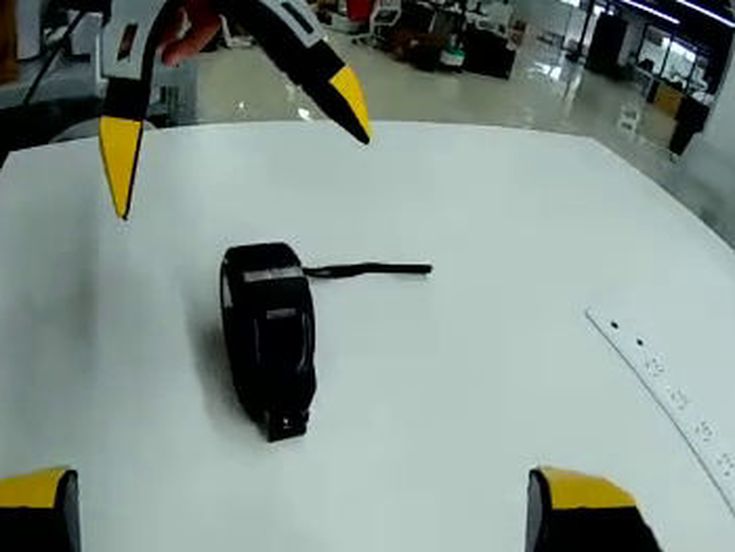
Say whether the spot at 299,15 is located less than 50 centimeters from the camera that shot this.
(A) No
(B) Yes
B
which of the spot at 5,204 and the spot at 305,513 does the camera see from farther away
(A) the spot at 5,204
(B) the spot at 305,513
A
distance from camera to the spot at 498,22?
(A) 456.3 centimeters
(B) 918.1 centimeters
A
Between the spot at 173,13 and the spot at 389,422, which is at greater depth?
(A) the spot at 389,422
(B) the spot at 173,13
A
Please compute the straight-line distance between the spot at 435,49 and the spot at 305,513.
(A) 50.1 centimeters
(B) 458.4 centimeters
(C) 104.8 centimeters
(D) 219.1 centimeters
B
